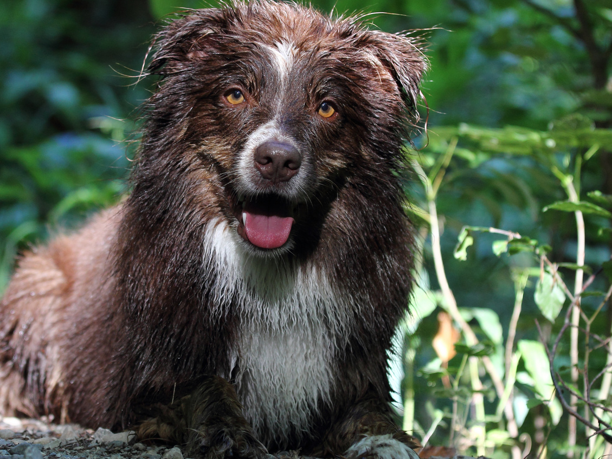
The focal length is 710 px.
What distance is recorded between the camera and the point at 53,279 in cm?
400

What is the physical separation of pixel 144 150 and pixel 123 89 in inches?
300

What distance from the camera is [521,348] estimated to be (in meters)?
3.56

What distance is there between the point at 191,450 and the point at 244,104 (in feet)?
4.57

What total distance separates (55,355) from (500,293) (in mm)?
5315

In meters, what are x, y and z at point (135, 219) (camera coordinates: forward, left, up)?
(3.08, 0.74, 0.05)

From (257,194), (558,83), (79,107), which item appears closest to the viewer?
(257,194)

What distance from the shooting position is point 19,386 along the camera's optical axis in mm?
3955

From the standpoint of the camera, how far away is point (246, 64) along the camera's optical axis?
296 cm

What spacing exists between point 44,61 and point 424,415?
707 cm

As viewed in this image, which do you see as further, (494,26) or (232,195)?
(494,26)

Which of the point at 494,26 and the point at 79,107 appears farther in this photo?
the point at 79,107

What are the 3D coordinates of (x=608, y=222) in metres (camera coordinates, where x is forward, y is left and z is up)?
(4.81, -2.00, 0.05)

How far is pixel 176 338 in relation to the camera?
2945mm

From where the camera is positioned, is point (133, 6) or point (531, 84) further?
point (133, 6)

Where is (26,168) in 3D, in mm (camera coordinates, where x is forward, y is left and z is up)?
(7552, 3008, 655)

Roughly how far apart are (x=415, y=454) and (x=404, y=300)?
0.72 meters

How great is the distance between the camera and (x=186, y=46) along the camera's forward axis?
3.12 metres

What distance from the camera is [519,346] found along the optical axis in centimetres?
359

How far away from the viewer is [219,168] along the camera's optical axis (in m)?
2.98

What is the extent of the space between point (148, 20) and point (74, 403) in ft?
26.4

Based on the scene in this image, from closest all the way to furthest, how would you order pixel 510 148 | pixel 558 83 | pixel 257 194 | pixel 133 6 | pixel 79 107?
pixel 257 194
pixel 510 148
pixel 558 83
pixel 79 107
pixel 133 6

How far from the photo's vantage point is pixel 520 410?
3827mm
